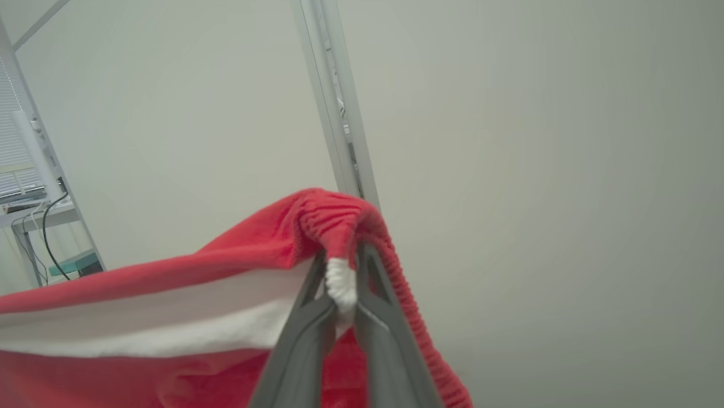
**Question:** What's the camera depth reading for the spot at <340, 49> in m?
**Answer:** 0.577 m

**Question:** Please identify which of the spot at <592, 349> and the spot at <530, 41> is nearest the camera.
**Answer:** the spot at <530, 41>

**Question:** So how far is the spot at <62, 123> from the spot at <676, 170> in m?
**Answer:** 1.449 m

